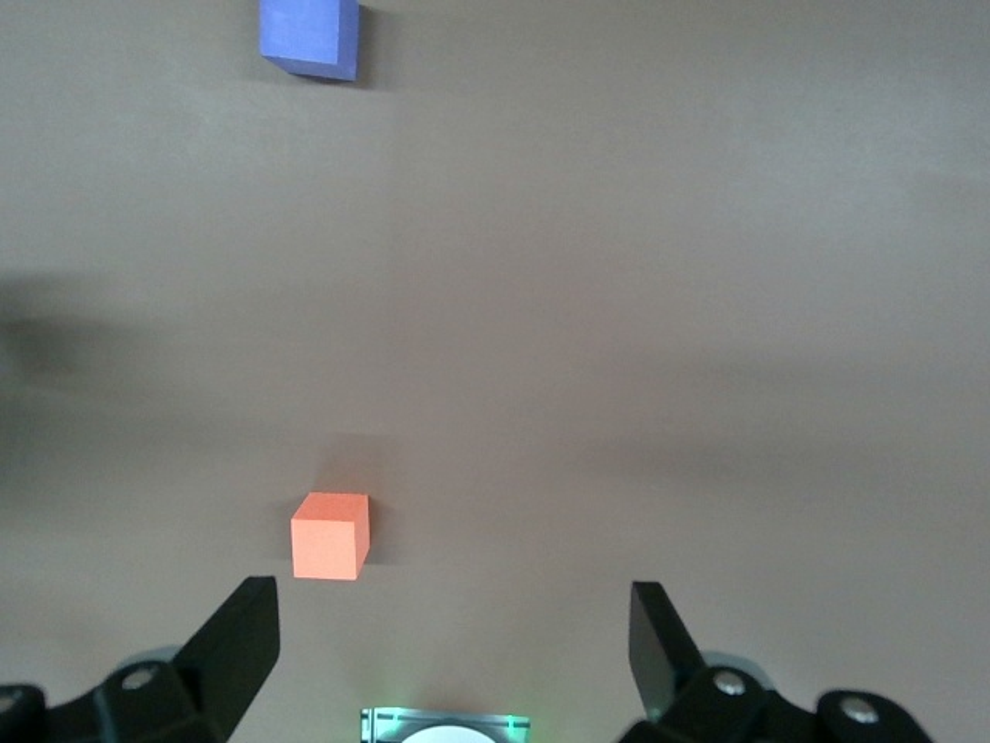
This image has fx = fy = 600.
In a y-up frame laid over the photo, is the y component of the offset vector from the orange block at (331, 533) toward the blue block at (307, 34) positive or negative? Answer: positive
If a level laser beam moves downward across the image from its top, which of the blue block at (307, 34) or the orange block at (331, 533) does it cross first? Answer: the blue block
